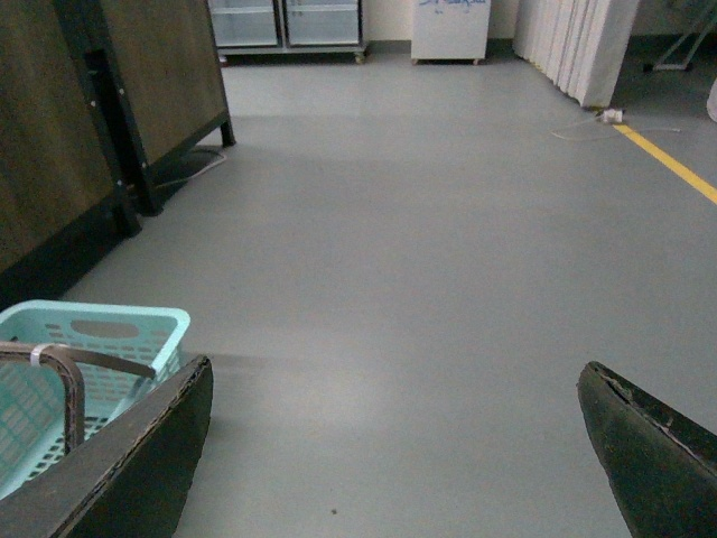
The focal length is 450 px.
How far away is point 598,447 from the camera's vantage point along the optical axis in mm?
91

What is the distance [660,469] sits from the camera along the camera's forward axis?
7.6 centimetres

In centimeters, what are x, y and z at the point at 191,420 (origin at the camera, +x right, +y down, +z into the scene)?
(-3.3, 2.8, 8.6)

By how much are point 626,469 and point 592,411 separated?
0.52 inches

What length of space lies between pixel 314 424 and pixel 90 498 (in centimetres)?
71.0

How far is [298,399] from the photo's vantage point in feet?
2.550

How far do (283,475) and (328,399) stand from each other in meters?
0.151

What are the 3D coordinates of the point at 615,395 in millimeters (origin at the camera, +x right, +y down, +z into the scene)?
(50, 24, 86)

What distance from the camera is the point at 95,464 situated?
0.066 meters

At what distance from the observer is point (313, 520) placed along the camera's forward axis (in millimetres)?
608

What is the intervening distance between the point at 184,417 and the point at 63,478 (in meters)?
0.022

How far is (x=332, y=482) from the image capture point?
652 mm

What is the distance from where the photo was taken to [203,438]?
93mm

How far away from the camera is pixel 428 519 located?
600mm

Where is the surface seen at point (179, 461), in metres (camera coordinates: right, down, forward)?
(-0.034, 0.035, 0.083)

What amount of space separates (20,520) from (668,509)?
0.098 m

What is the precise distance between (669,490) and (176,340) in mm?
625

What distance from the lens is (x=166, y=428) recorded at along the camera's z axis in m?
0.078
